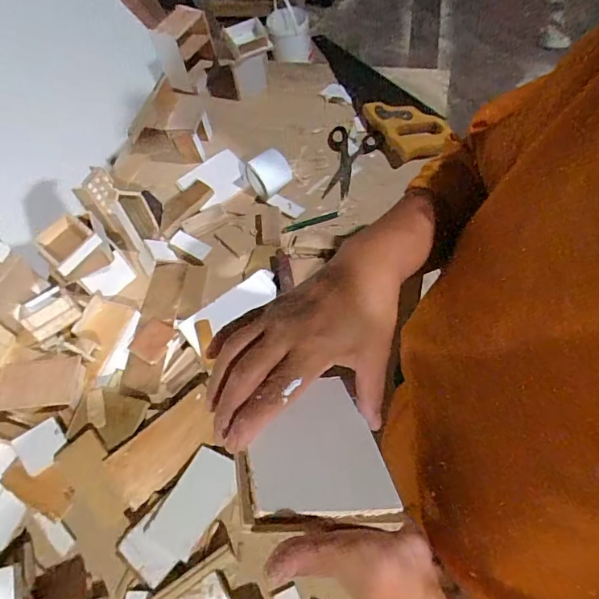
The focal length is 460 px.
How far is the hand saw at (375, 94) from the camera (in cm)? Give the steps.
Edge pixels: (321, 35), (403, 164)
Physical size across the line of sight: about 26.6 cm
Size in pixels = sqrt((403 - 321)^2 + (164 - 35)^2) = 153 px
Distance from the camera = focal length * physical size / size in pixels = 460 * 26.6 / 153 = 80.0 cm
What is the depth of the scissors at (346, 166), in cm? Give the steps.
Edge pixels: (347, 133), (340, 199)
Physical size across the line of sight: about 10.5 cm
Size in pixels = sqrt((347 - 340)^2 + (199 - 133)^2) = 66 px
Distance from the camera = focal length * physical size / size in pixels = 460 * 10.5 / 66 = 73.2 cm
